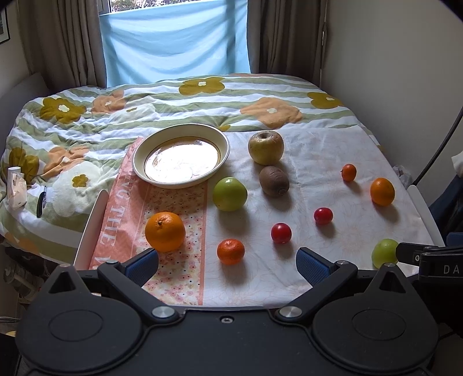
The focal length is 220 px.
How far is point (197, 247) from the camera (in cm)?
32.6
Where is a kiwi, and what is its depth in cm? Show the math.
Location: (274, 181)
Endpoints: (261, 186), (287, 176)
Apparent size = sqrt((287 - 261)^2 + (186 - 176)^2) = 28 px
Real size: about 5.1 cm
Depth = focal length * real size / apparent size = 220 * 5.1 / 28 = 40.1 cm
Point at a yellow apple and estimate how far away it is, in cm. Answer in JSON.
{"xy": [265, 146], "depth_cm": 40.0}
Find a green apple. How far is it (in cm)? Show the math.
Location: (230, 194)
Endpoints: (212, 194), (247, 194)
Apparent size = 247 - 212 = 35 px
Real size: about 5.7 cm
Depth = focal length * real size / apparent size = 220 * 5.7 / 35 = 35.8 cm
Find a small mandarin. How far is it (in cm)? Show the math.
Location: (231, 252)
Endpoints: (216, 252), (244, 252)
Apparent size = 244 - 216 = 28 px
Real size: about 3.9 cm
Depth = focal length * real size / apparent size = 220 * 3.9 / 28 = 30.6 cm
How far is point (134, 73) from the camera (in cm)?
139.5
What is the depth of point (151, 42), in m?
1.232
